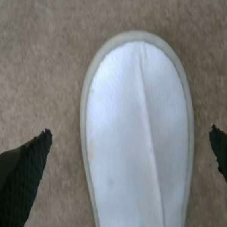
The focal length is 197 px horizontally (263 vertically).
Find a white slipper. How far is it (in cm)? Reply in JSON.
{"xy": [138, 153], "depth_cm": 17.3}
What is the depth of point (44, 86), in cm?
20.6
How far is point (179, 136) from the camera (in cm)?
18.3
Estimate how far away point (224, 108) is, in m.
0.203
